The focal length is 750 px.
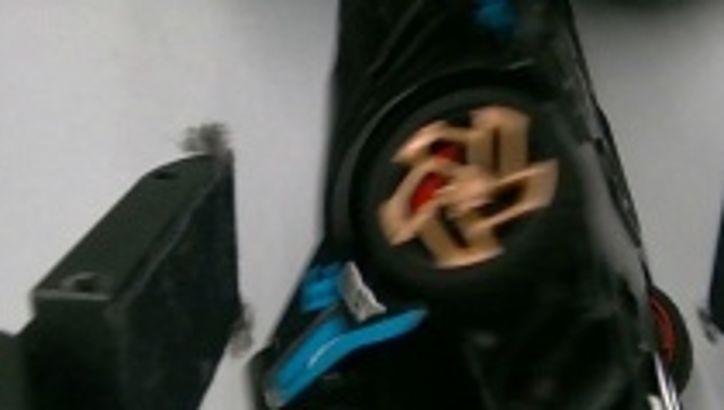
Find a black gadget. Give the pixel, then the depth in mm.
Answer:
[467, 180], 79 mm

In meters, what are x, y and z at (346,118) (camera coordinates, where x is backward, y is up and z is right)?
(-0.095, 0.011, -0.002)

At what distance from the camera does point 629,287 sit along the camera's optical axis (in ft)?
0.256

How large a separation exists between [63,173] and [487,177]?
114 millimetres

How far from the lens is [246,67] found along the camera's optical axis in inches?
6.74

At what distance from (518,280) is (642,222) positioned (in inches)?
3.06

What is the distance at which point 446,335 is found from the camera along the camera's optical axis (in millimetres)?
76

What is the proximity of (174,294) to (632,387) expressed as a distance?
4.6 cm

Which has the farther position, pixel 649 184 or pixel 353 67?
pixel 649 184

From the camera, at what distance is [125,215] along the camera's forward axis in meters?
0.078

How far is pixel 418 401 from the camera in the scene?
0.078 metres

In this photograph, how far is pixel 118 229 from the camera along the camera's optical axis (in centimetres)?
7.6

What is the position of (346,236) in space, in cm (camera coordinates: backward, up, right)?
(-8.4, -0.3, -0.2)

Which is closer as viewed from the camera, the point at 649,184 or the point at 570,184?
the point at 570,184

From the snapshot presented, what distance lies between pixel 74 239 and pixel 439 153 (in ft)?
0.329

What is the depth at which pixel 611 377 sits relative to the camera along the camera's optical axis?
73 mm

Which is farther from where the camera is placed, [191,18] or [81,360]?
[191,18]

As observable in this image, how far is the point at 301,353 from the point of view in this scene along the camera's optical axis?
0.279ft
